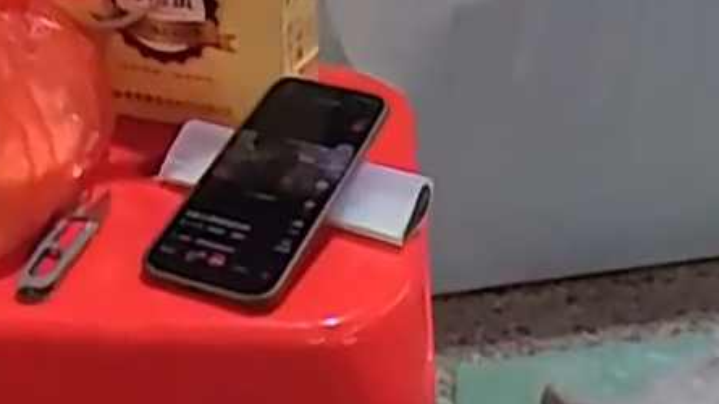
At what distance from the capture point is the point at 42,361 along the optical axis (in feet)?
1.71

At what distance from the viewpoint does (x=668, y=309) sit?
1.31 m

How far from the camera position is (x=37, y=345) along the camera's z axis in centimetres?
52.0

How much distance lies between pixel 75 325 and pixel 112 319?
17 mm

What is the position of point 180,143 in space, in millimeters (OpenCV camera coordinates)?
(-101, -34, 610)

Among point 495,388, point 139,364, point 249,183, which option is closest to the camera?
point 139,364

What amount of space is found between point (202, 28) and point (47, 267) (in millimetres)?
166

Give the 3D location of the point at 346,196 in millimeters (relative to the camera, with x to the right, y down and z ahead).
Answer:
(-7, -3, 574)

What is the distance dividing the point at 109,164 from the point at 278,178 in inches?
4.71

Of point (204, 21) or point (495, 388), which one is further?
point (495, 388)

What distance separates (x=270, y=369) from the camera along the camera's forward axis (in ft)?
1.68

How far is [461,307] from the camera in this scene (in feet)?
4.17

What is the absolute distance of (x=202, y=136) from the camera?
61.4cm

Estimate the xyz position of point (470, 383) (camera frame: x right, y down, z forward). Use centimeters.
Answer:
(12.2, 19.6, 116.7)

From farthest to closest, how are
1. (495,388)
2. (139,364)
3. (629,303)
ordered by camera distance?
(629,303) → (495,388) → (139,364)

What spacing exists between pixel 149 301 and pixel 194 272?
2.5cm

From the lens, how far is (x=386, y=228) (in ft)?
1.86

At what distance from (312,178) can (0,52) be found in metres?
0.17

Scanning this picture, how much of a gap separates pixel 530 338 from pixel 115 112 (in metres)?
0.69

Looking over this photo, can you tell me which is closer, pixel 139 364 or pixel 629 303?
pixel 139 364

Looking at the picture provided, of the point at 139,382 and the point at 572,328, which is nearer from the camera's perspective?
the point at 139,382

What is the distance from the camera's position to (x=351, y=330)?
528 millimetres

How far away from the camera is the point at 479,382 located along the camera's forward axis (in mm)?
1167
